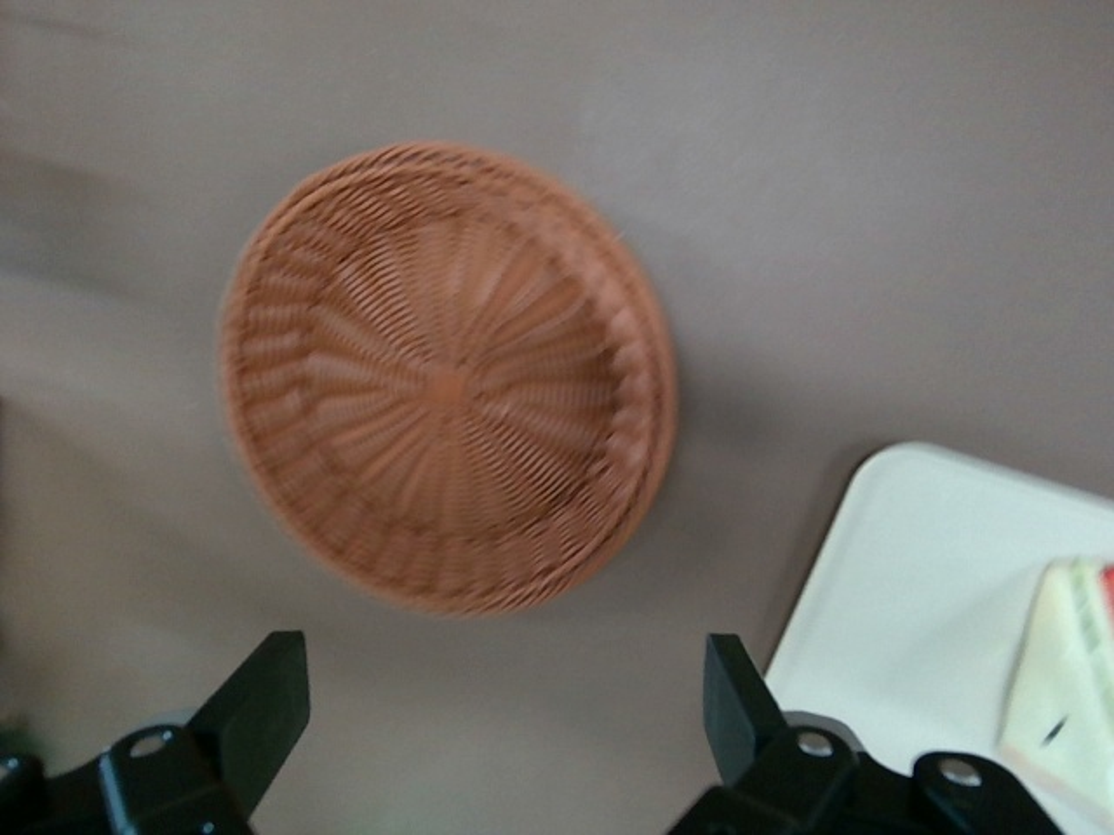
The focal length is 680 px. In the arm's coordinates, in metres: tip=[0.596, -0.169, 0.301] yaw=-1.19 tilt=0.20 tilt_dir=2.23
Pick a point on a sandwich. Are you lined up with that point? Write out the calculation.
Sandwich: pixel (1062, 679)
Going straight down, the gripper lands at: (621, 416)
Error right in the image ≈ 0.266 m
Error up in the image ≈ -0.153 m
Image right, in the arm's axes = (cos(yaw), sin(yaw)) = (cos(-1.19), sin(-1.19)) = (0.372, -0.928)
Image up, in the arm's axes = (-sin(yaw), cos(yaw)) = (0.928, 0.372)
Move = error right · image right + error up · image up = 0.266 · (0.372, -0.928) + (-0.153) · (0.928, 0.372) = (-0.043, -0.304) m
Target = tip + move = (0.596, -0.169) + (-0.043, -0.304) = (0.553, -0.473) m
Length of the move = √((-0.043)² + (-0.304)²) = 0.307 m
Lined up (within 0.02 m)? 0.307 ≥ 0.02, so no
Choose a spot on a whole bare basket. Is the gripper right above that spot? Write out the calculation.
Whole bare basket: pixel (444, 374)
Going straight down, the gripper lands at: (621, 416)
Error right in the image ≈ -0.120 m
Error up in the image ≈ 0.022 m
Image right, in the arm's axes = (cos(yaw), sin(yaw)) = (cos(-1.19), sin(-1.19)) = (0.372, -0.928)
Image up, in the arm's axes = (-sin(yaw), cos(yaw)) = (0.928, 0.372)
Move = error right · image right + error up · image up = -0.120 · (0.372, -0.928) + 0.022 · (0.928, 0.372) = (-0.024, 0.120) m
Target = tip + move = (0.596, -0.169) + (-0.024, 0.120) = (0.572, -0.049) m
Length of the move = √((-0.024)² + 0.120²) = 0.122 m
Lined up (within 0.02 m)? 0.122 ≥ 0.02, so no
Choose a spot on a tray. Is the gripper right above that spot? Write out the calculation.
Tray: pixel (905, 611)
Going straight down, the gripper lands at: (621, 416)
Error right in the image ≈ 0.187 m
Error up in the image ≈ -0.133 m
Image right, in the arm's axes = (cos(yaw), sin(yaw)) = (cos(-1.19), sin(-1.19)) = (0.372, -0.928)
Image up, in the arm's axes = (-sin(yaw), cos(yaw)) = (0.928, 0.372)
Move = error right · image right + error up · image up = 0.187 · (0.372, -0.928) + (-0.133) · (0.928, 0.372) = (-0.054, -0.223) m
Target = tip + move = (0.596, -0.169) + (-0.054, -0.223) = (0.542, -0.392) m
Length of the move = √((-0.054)² + (-0.223)²) = 0.229 m
Lined up (within 0.02 m)? 0.229 ≥ 0.02, so no
